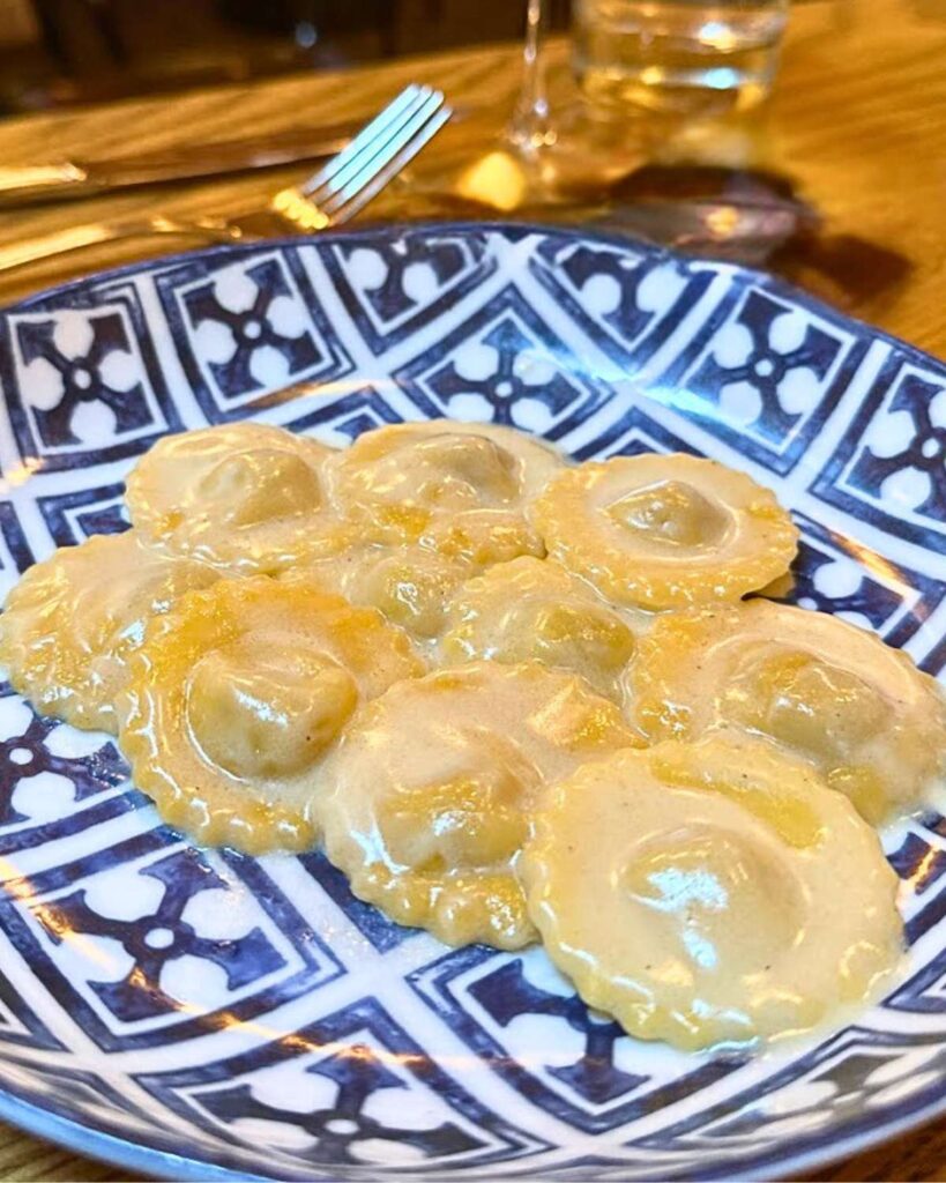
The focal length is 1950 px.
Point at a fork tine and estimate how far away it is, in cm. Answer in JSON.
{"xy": [374, 146], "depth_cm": 53.3}
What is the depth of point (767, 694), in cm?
38.1
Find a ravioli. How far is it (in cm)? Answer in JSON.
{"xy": [712, 893], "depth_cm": 34.5}
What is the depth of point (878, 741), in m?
0.376
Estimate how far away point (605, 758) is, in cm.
37.3
